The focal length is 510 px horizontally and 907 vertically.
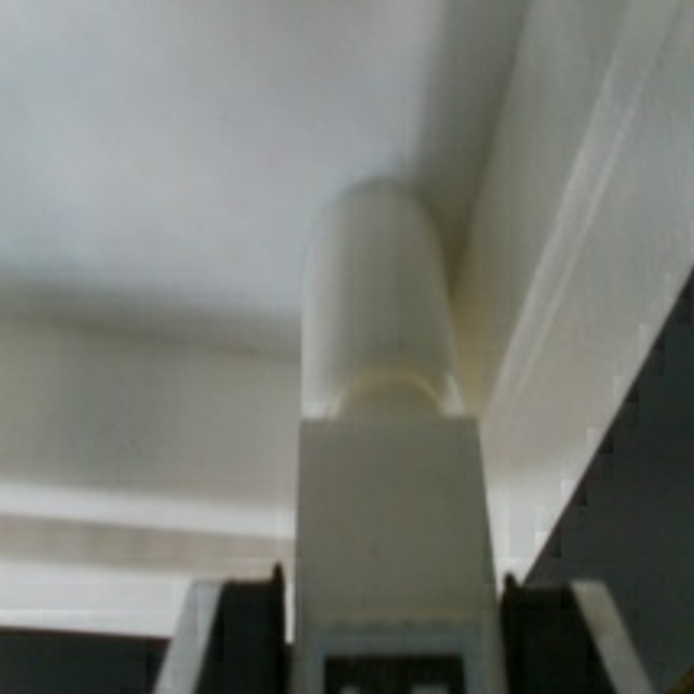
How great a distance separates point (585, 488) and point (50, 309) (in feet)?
0.525

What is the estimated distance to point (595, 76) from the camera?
7.1 centimetres

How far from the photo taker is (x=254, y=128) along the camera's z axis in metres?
0.102

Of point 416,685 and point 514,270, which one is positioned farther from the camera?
point 514,270

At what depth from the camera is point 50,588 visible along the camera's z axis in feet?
0.419

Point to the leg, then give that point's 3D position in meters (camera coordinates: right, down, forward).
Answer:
(387, 345), at (0.007, 0.000, 0.094)

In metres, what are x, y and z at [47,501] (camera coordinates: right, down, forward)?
(-0.063, 0.018, 0.109)

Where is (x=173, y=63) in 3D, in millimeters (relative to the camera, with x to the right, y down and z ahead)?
(-32, -30, 96)

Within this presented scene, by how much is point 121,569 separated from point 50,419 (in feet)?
0.088

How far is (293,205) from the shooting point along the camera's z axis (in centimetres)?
11.1

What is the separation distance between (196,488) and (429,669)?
0.065 m

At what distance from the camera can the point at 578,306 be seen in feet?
0.287

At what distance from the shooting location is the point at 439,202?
11.1 centimetres

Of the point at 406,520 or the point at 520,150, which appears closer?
the point at 406,520

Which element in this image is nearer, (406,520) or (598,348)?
(406,520)

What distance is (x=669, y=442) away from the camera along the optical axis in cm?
16.1

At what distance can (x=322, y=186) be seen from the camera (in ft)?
0.357

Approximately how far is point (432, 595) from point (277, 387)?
6.6 cm
